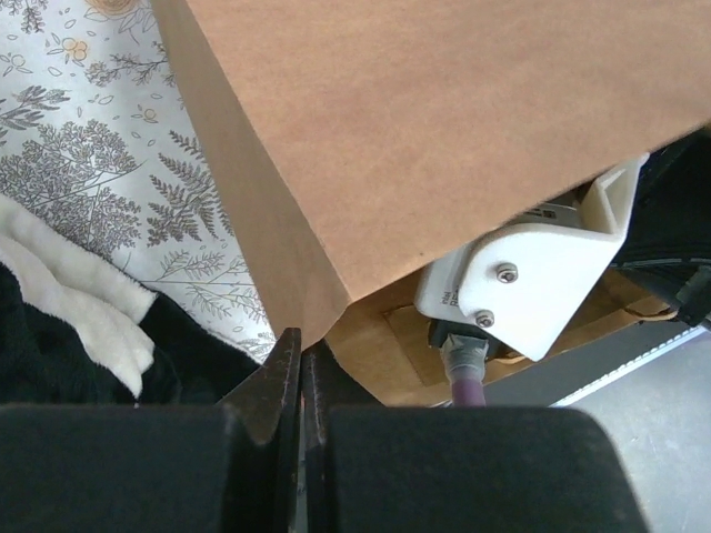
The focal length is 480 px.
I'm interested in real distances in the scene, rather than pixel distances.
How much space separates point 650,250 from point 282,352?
0.134 meters

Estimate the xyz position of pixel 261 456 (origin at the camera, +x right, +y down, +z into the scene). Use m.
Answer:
(-0.009, 0.017, 0.043)

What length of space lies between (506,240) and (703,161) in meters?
0.090

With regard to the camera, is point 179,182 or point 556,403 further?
point 556,403

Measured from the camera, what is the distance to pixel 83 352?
0.271m

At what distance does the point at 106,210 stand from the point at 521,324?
12.36 inches

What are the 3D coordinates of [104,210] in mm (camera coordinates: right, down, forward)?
(-188, -42, 342)

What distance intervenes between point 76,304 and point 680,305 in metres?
0.312

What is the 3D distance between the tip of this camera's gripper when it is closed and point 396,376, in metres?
0.073

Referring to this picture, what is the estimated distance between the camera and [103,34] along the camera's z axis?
1.098ft

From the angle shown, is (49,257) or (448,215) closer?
(448,215)

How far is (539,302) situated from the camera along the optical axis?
138 millimetres

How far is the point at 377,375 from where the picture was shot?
0.205 metres

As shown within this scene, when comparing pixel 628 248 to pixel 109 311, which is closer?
pixel 628 248

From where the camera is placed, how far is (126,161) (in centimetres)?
34.5

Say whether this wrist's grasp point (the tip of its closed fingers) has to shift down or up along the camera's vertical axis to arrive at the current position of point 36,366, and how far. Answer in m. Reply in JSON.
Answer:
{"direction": "down", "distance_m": 0.033}

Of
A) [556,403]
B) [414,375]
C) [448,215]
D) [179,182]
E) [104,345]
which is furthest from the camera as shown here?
[556,403]

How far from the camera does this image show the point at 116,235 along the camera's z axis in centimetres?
34.6

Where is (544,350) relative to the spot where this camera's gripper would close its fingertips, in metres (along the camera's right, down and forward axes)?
(0.073, 0.005, 0.001)

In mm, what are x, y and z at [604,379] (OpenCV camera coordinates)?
(251, 115, 505)

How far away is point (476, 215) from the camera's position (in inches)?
4.57

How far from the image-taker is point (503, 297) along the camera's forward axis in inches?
5.40

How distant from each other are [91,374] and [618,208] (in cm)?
27.7

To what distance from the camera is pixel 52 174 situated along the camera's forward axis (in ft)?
1.078

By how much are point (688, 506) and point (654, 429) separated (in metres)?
0.108

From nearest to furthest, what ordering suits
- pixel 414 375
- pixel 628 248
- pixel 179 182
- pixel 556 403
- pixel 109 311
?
pixel 628 248
pixel 414 375
pixel 109 311
pixel 179 182
pixel 556 403

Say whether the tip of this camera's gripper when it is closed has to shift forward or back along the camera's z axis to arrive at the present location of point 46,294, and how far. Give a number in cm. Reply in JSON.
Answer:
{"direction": "forward", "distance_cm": 12.2}
